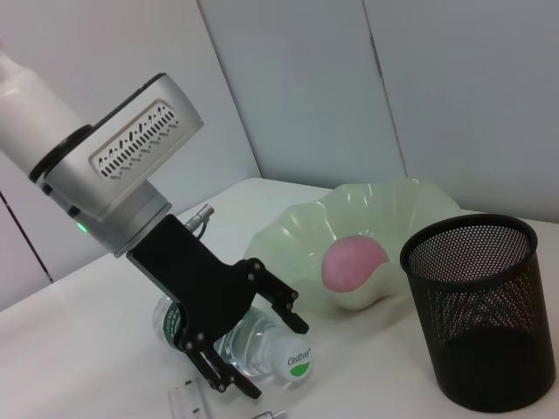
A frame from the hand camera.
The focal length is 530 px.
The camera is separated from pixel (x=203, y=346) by 37.6 cm.
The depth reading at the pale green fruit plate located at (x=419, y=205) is 55.9 cm.
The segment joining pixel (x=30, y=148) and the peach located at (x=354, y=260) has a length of 27.5 cm.
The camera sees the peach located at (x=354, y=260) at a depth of 47.5 cm.
